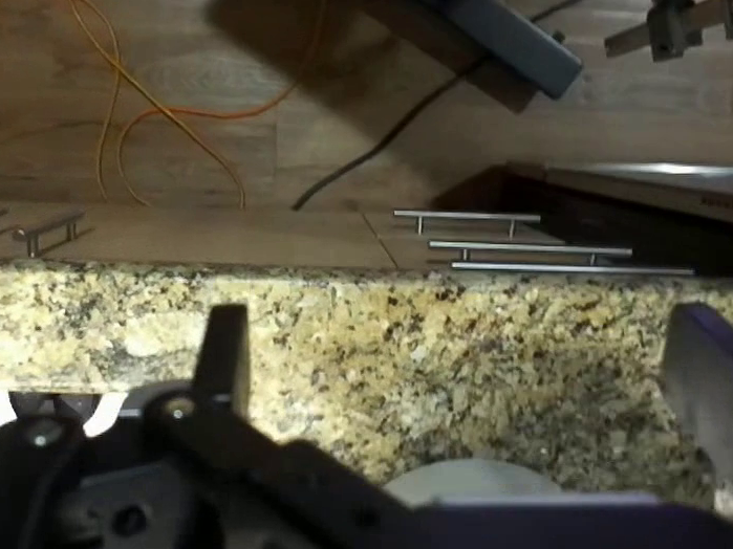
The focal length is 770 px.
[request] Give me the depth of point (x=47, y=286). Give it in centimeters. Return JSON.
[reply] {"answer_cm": 53.5}
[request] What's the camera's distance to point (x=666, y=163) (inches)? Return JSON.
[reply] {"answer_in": 56.1}
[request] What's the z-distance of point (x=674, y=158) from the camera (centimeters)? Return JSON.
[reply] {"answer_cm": 142.3}
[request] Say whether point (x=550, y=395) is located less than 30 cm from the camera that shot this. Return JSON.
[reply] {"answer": false}
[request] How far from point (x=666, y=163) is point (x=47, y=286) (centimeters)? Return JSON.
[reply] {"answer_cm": 119.2}
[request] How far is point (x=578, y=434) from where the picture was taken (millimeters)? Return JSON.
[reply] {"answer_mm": 589}
